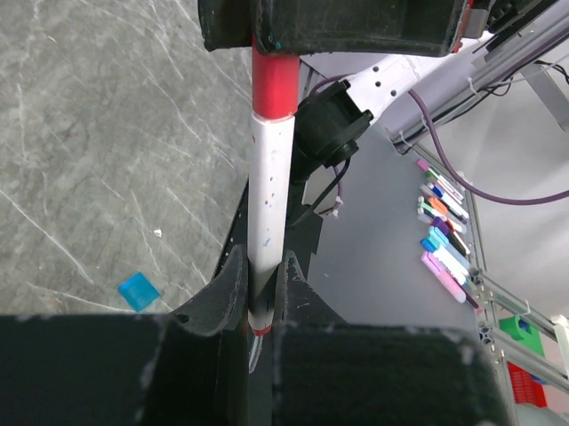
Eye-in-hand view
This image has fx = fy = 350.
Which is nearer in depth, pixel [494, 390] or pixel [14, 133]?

pixel [494, 390]

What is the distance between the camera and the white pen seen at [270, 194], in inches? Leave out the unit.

4.2

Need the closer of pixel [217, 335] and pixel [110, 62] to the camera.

pixel [217, 335]

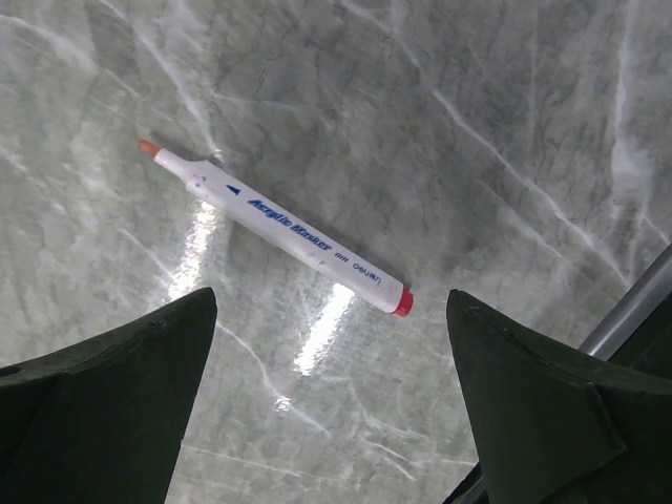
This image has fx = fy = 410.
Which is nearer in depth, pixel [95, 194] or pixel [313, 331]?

pixel [95, 194]

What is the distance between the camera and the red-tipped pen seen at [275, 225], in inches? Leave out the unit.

5.7

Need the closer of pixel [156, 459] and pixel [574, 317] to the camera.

pixel [156, 459]

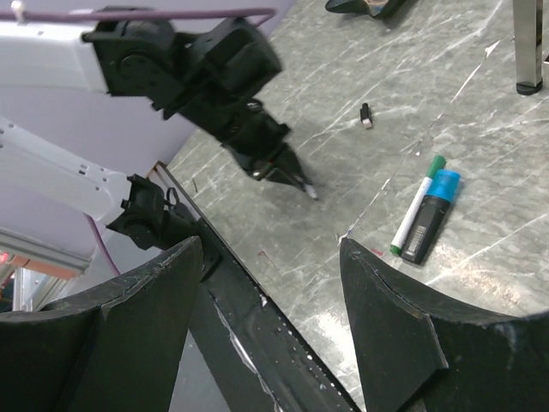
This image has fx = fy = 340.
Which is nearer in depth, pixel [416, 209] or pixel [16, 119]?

pixel [416, 209]

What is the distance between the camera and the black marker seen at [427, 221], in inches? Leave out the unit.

13.7

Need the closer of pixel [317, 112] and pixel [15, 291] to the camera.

pixel [317, 112]

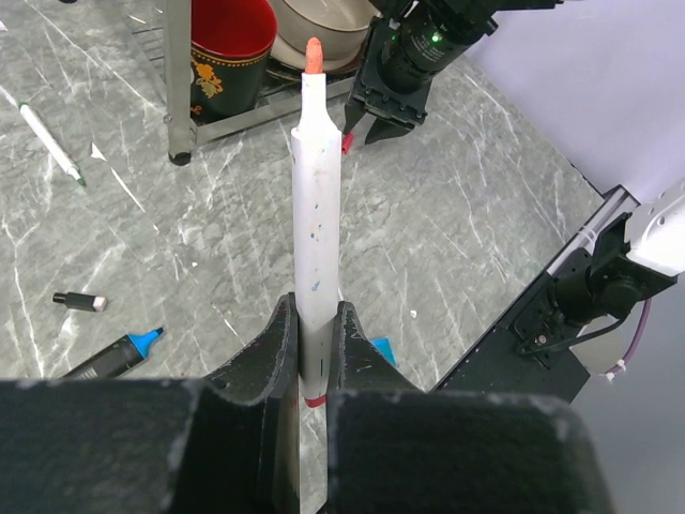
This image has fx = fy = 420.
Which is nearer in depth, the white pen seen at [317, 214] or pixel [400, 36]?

white pen seen at [317, 214]

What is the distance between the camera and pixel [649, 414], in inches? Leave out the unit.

20.5

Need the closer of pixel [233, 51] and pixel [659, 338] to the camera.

pixel [233, 51]

